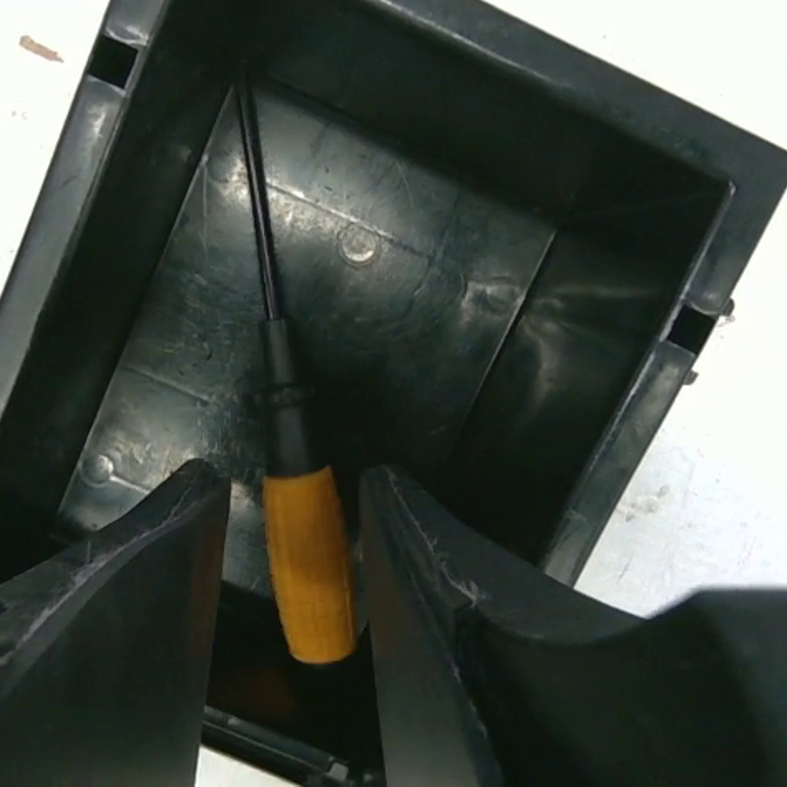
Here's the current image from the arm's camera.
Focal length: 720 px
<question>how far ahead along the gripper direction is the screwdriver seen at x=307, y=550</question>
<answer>Around 0.7 centimeters to go.</answer>
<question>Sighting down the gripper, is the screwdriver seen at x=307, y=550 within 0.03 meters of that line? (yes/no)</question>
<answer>no</answer>
